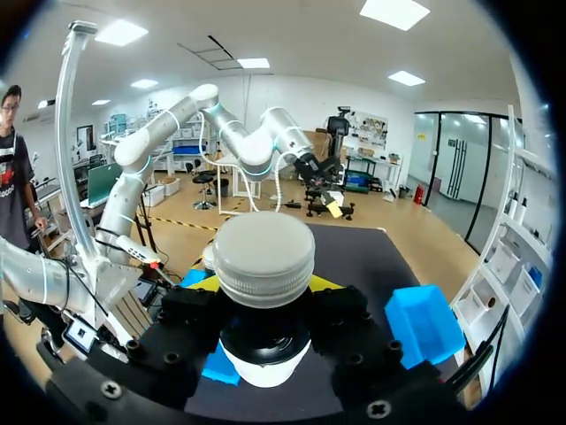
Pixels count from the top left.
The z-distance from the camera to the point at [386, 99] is 349.4 centimeters.
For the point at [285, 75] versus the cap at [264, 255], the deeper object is the point at [285, 75].
